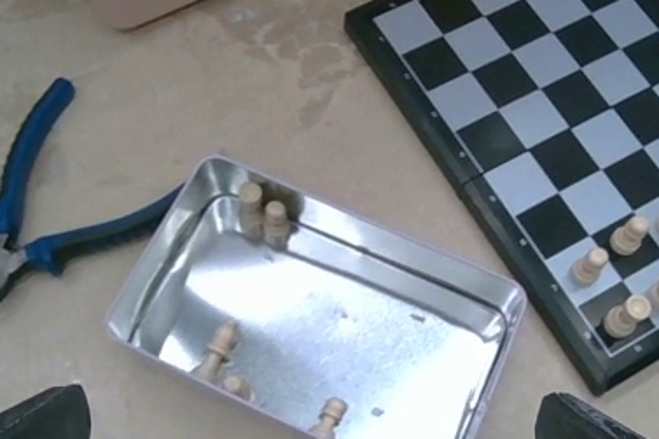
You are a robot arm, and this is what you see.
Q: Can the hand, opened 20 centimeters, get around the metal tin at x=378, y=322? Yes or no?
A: Yes.
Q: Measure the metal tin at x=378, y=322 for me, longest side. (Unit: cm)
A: ~20.2 centimeters.
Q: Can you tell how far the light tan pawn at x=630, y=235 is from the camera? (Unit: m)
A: ~0.418 meters.
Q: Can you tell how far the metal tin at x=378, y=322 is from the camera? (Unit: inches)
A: ~16.9 inches.
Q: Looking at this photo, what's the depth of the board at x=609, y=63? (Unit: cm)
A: ~48.0 centimeters.
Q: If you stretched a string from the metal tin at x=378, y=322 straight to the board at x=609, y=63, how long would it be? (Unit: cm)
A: ~22.6 centimeters.
